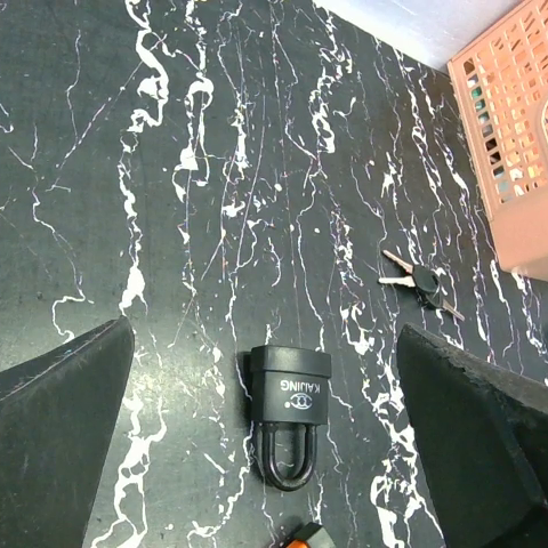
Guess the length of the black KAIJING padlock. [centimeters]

8.8

